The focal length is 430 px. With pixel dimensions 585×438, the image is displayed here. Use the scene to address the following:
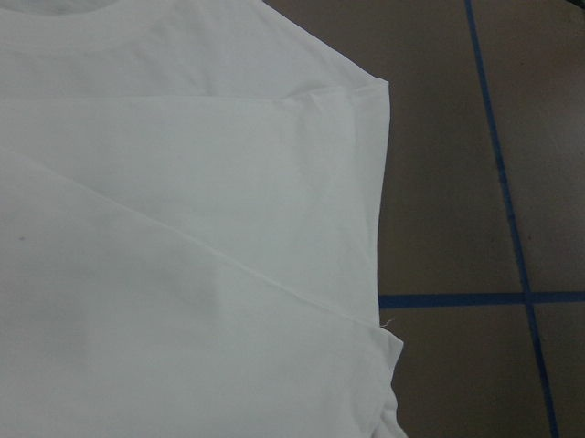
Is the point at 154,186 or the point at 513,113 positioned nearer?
the point at 154,186

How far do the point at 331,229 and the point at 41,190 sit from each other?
180 mm

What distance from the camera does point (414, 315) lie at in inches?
12.64

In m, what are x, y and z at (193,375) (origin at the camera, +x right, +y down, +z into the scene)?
(-0.055, 0.085, 0.235)

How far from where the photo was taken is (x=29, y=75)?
0.239 metres

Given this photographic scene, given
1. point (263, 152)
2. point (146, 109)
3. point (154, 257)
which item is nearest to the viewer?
point (154, 257)

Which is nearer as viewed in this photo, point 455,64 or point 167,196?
point 167,196

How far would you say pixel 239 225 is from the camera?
0.891 ft

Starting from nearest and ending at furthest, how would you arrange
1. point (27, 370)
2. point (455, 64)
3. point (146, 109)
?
point (27, 370) < point (146, 109) < point (455, 64)

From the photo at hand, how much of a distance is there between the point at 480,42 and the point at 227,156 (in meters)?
0.339

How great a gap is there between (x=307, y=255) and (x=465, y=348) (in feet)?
0.509

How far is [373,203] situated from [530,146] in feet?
0.773

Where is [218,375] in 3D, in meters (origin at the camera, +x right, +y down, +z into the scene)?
(-0.042, 0.087, 0.241)

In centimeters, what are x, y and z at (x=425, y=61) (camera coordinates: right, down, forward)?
(12.7, -15.3, 40.6)

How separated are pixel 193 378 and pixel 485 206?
0.977 feet

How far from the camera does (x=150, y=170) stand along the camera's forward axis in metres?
0.255

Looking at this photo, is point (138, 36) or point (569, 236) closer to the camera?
point (138, 36)

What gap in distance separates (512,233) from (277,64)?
265 millimetres

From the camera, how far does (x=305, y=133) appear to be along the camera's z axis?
12.44 inches

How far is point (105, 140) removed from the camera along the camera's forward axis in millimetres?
248

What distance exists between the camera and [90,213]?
0.234 metres

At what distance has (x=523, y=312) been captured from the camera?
1.239ft

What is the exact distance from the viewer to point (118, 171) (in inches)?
9.71
